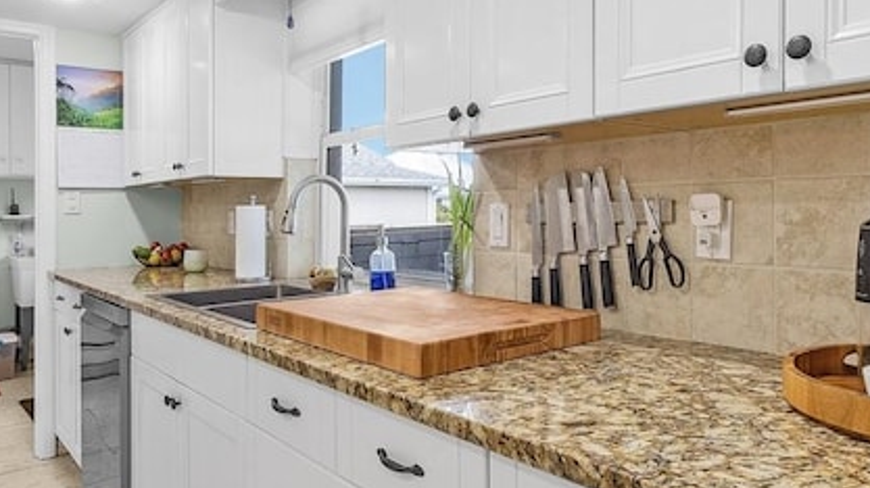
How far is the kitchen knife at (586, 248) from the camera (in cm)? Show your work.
Edges: (582, 171), (588, 309)
Actual size parallel to the image plane ≈ 32.0 cm
Size in the image = √((588 − 582)² + (309 − 171)²) = 138 px
Focal length ≈ 670 px
Distance = focal length × actual size / size in the image = 670 × 32.0 / 138 = 155.4 cm
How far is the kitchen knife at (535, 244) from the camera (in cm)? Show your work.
Edges: (535, 185), (538, 304)
Actual size parallel to the image plane ≈ 29.4 cm
Size in the image = √((538 − 535)² + (304 − 185)²) = 119 px
Distance = focal length × actual size / size in the image = 670 × 29.4 / 119 = 165.5 cm
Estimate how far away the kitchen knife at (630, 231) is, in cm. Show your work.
Edges: (624, 177), (634, 288)
Actual size parallel to the image plane ≈ 24.6 cm
Size in the image = √((634 − 624)² + (288 − 177)²) = 111 px
Distance = focal length × actual size / size in the image = 670 × 24.6 / 111 = 148.5 cm
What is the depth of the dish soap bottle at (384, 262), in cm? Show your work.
Edges: (383, 226), (382, 290)
Actual size parallel to the image plane ≈ 21.2 cm
Size in the image = √((383 − 382)² + (290 − 226)²) = 64 px
Distance = focal length × actual size / size in the image = 670 × 21.2 / 64 = 221.9 cm
